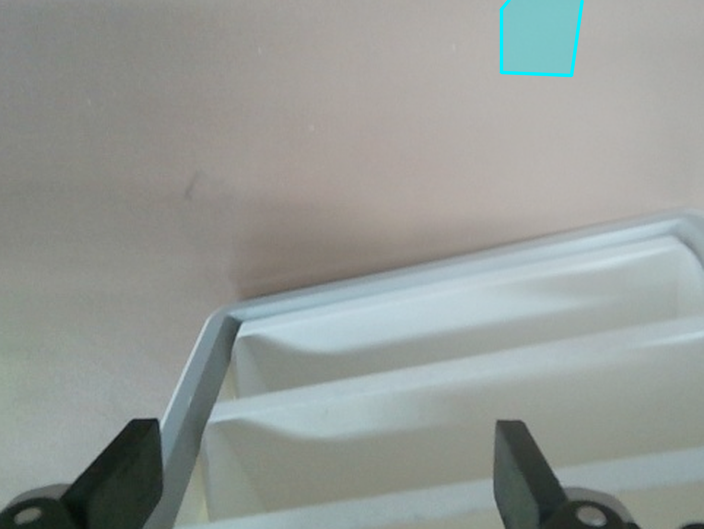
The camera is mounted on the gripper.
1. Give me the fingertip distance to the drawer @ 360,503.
Roughly 5.3 cm.
